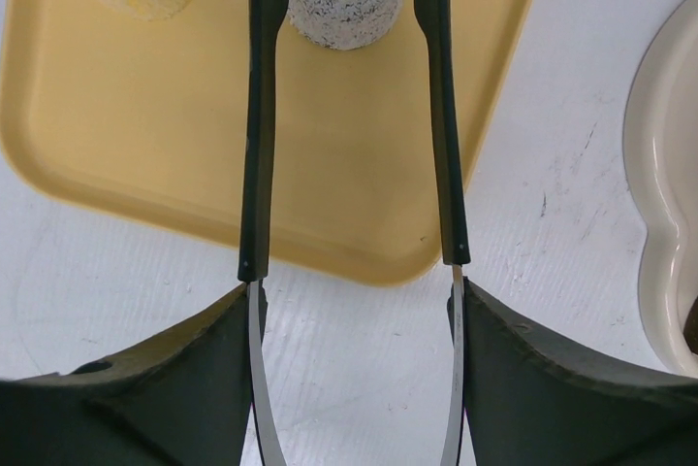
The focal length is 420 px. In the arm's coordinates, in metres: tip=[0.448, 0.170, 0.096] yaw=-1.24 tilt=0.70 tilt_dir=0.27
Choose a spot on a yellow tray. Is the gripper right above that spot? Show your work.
Yellow tray: pixel (123, 91)
Where the gripper would land: (353, 244)
Offset right in the image: about -0.110 m
Offset up in the image: about 0.077 m
Image right, in the arm's axes = (cos(yaw), sin(yaw)) = (cos(-1.24), sin(-1.24)) = (0.325, -0.946)
Image up, in the arm's axes = (-sin(yaw), cos(yaw)) = (0.946, 0.325)
Move = offset right * image right + offset up * image up = -0.110 * (0.325, -0.946) + 0.077 * (0.946, 0.325) = (0.037, 0.129) m
Goal = tip + move = (0.448, 0.170) + (0.037, 0.129) = (0.485, 0.299) m
Length of the move = sqrt(0.037^2 + 0.129^2) = 0.134 m
Lined up (within 0.02 m)? 0.134 >= 0.02, so no
